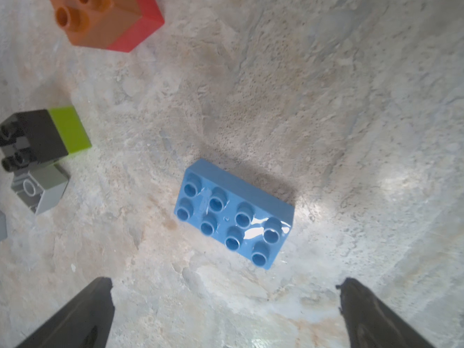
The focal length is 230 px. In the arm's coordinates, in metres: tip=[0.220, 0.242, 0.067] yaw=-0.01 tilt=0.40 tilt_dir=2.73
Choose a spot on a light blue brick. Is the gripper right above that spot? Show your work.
Light blue brick: at (233, 214)
Spot straight below the gripper: (253, 226)
Offset right in the picture ~ -0.012 m
Offset up in the picture ~ 0.005 m
Picture right, in the arm's axes = (cos(yaw), sin(yaw)) = (cos(-0.01), sin(-0.01)) = (1.000, -0.010)
Picture up, in the arm's axes = (-sin(yaw), cos(yaw)) = (0.010, 1.000)
Move = offset right * picture right + offset up * picture up = -0.012 * (1.000, -0.010) + 0.005 * (0.010, 1.000) = (-0.012, 0.005) m
Target = tip + move = (0.220, 0.242) + (-0.012, 0.005) = (0.208, 0.247) m
Length of the move = sqrt((-0.012)**2 + 0.005**2) = 0.013 m
Lined up (within 0.02 m)? 0.013 < 0.02, so yes
